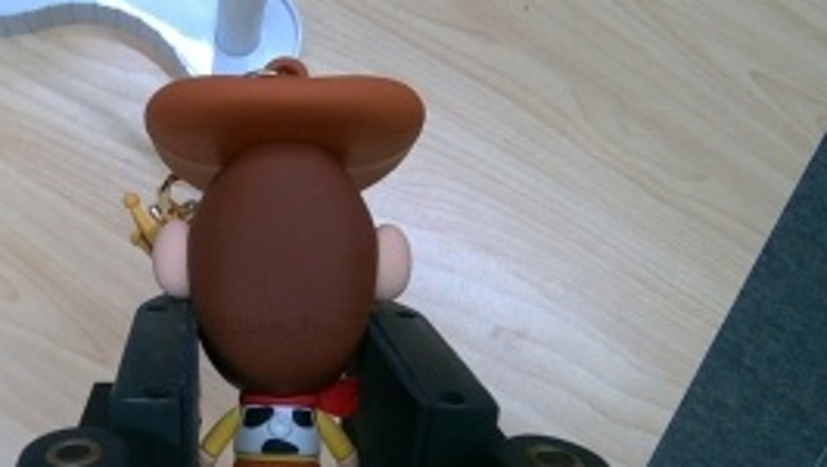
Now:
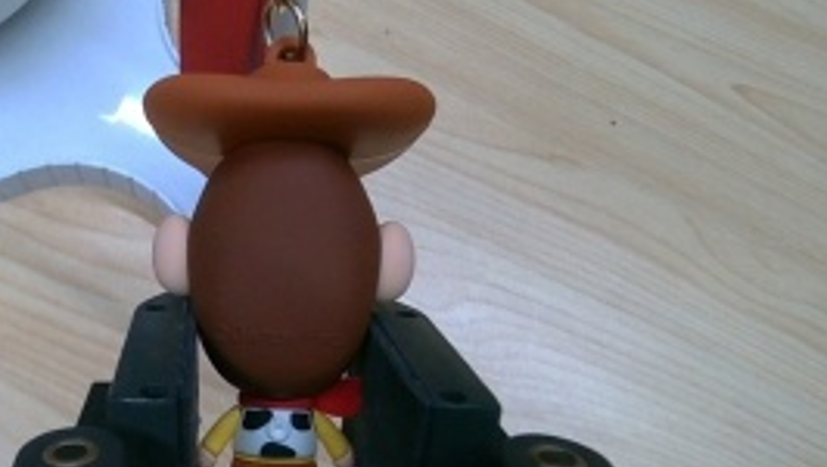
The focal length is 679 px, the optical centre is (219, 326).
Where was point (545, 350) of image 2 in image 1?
[453, 181]
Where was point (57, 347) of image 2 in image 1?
[73, 154]
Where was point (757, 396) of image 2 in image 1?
[604, 226]
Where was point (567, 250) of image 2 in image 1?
[478, 106]
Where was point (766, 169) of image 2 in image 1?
[636, 55]
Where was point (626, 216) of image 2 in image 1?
[526, 83]
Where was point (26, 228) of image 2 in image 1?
[48, 57]
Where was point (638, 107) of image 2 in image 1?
out of view
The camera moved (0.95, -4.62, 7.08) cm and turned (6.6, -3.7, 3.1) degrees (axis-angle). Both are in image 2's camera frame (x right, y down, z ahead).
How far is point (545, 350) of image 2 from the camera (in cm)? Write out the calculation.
In image 1: (453, 181)
Lens distortion: small
With the camera's turn undone = (453, 181) rotated by (-6.6, 3.7, -3.1) degrees = (492, 245)
Parallax in y = 245 - 350 = -105 px
Pixels from centre = 245 - 326 = -81 px
Depth = (focal length * move down - pixels from centre * move ahead) / parallax = (679 * (-4.62) - (-81) * 7.08) / (-105) = (-3136.98 - (-573.48)) / (-105) = -2563.5 / (-105) = 24.4 cm
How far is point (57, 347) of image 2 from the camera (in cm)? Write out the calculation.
In image 1: (73, 154)
Lens distortion: small
With the camera's turn undone = (73, 154) rotated by (-6.6, 3.7, -3.1) degrees = (114, 243)
Parallax in y = 243 - 347 = -104 px
Pixels from centre = 243 - 326 = -83 px
Depth = (focal length * move down - pixels from centre * move ahead) / parallax = (679 * (-4.62) - (-83) * 7.08) / (-104) = (-3136.98 - (-587.64)) / (-104) = -2549.34 / (-104) = 24.5 cm
